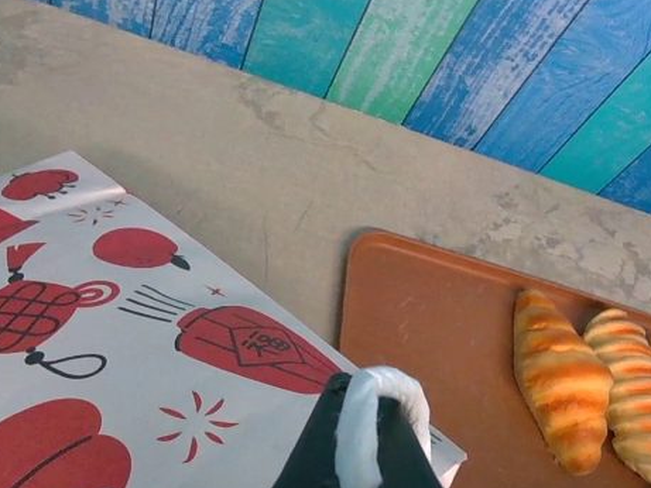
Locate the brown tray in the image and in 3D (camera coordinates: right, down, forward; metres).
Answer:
(438,337), at (0.094, 0.077, 0.457)

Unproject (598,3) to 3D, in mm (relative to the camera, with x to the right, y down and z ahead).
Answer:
(259, -229, 496)

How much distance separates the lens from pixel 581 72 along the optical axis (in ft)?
1.83

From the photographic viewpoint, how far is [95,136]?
450mm

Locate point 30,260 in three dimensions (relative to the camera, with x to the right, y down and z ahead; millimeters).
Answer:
(-127, 7, 243)

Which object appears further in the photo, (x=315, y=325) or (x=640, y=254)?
(x=640, y=254)

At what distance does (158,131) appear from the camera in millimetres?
476

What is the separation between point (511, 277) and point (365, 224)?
0.492 ft

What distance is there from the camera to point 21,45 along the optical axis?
47.5 centimetres

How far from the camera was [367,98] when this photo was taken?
0.60 m

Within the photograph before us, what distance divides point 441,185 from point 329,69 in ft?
0.56

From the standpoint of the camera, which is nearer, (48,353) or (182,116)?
(48,353)

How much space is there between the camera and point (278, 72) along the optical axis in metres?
0.58

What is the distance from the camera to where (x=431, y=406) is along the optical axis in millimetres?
420

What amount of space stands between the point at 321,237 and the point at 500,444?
21.7 cm

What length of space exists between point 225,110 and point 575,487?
17.16 inches

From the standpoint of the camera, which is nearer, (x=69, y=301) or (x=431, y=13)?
(x=69, y=301)

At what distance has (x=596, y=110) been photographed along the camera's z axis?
59.2 centimetres
